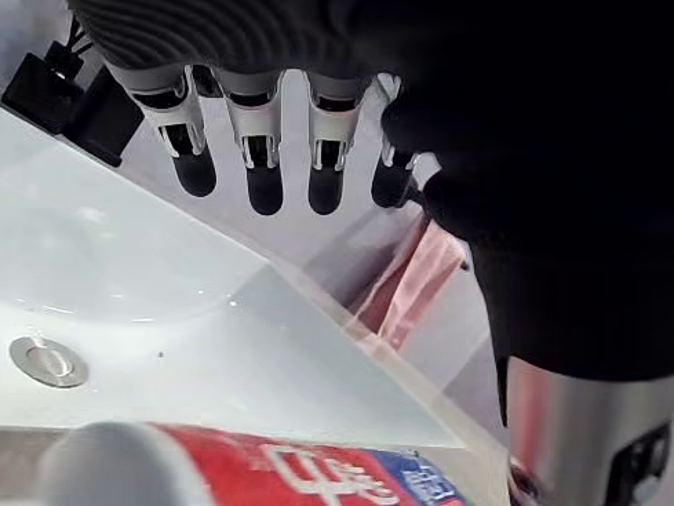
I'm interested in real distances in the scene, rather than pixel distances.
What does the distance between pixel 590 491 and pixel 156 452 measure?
0.07 meters

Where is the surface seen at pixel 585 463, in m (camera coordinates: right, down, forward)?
(0.039, 0.033, 0.064)

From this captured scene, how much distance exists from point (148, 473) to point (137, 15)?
0.271ft

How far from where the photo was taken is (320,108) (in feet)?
0.52

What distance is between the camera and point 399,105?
0.217ft

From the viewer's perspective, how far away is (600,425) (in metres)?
0.06

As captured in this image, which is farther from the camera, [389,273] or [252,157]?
[389,273]

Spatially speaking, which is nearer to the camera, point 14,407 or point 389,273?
point 14,407

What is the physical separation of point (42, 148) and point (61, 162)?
1.5 cm

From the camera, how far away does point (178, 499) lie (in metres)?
0.07

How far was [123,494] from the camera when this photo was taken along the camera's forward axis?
0.07 meters

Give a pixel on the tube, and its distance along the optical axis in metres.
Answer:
(308, 502), 0.072 metres

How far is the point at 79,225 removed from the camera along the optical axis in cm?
32.8

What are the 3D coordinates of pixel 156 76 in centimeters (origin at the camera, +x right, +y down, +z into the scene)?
(-4.9, -4.8, 11.6)

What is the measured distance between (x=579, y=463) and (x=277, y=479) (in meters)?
0.05

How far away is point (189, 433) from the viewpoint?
78 millimetres

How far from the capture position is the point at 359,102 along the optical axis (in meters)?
0.15
